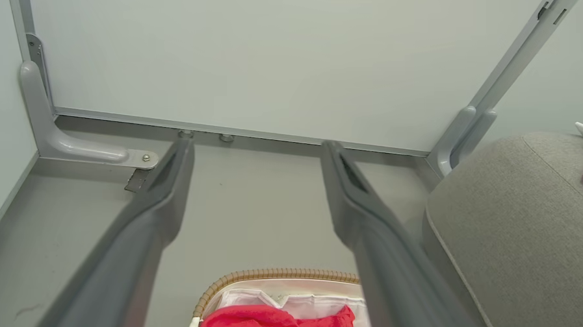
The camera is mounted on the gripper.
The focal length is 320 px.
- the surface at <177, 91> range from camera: 62.3 cm.
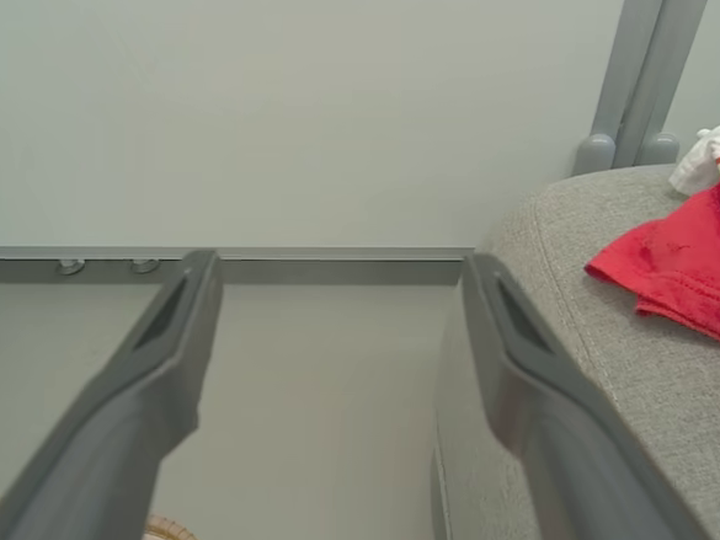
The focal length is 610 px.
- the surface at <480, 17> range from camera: 58.2 cm.
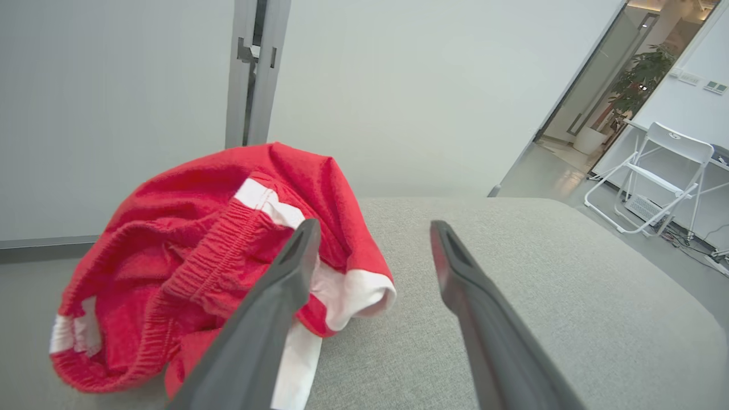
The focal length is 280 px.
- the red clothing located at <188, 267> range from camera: 13.6 cm.
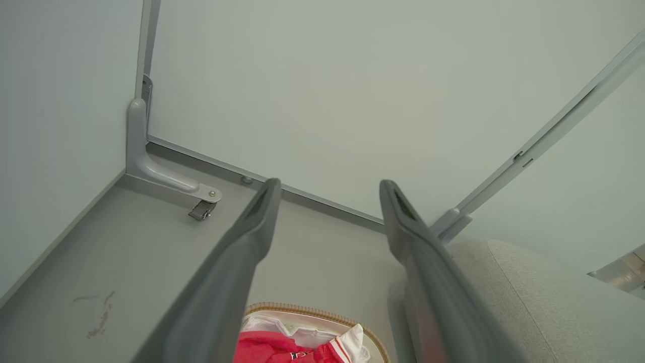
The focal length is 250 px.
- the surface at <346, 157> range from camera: 68.8 cm.
